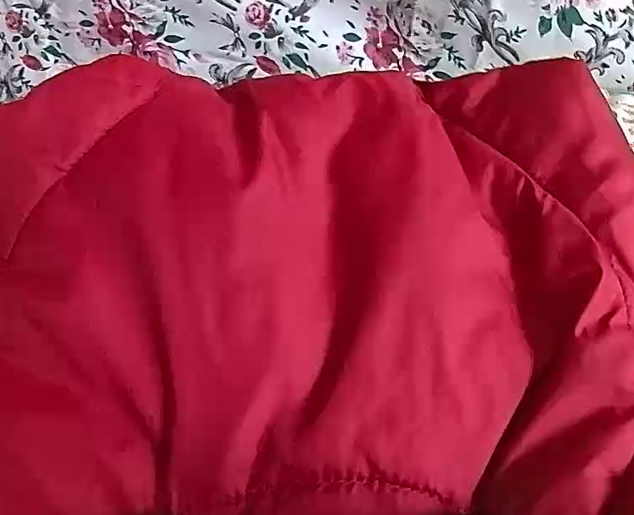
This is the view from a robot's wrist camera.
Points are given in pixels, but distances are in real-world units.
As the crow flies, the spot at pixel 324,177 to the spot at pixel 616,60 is 8.2 inches.
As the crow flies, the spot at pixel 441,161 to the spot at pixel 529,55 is 6.4 inches.
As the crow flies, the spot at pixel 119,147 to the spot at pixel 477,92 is 4.2 inches.
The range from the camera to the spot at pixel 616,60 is 9.1 inches.
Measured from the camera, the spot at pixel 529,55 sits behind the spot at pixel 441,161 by 4.4 inches.
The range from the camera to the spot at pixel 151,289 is 4.6 inches.
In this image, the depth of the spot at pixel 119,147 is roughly 5.6 inches.
